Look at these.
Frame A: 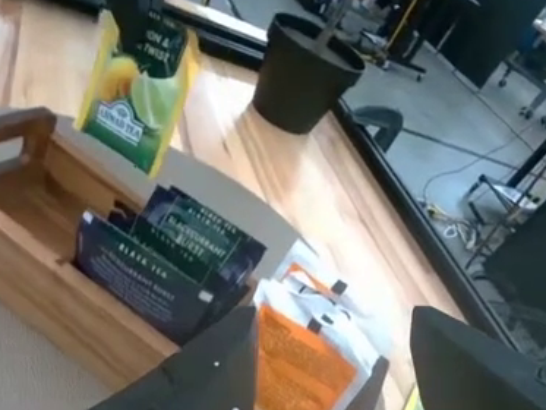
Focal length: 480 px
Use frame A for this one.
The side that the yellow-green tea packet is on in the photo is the left.
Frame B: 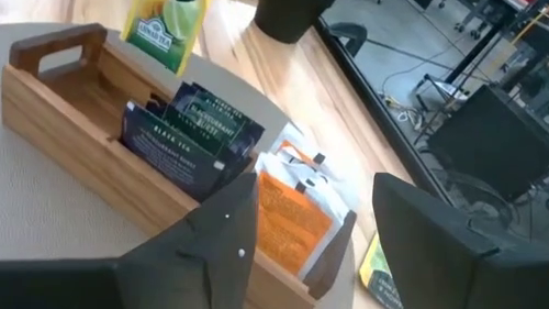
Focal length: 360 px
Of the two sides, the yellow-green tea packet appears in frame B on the left.
